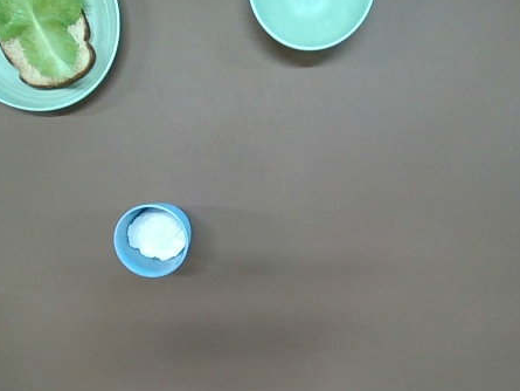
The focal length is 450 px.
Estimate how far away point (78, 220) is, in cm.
58.0
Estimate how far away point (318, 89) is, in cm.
54.6
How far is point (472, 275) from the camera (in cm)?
60.1
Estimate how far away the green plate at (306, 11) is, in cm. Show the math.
Real size ≈ 12.3 cm
Edges: (255, 12), (367, 12)
Size in pixels = 367 - 255 = 112 px
Distance = focal length × real size / size in pixels = 450 × 12.3 / 112 = 49.4 cm
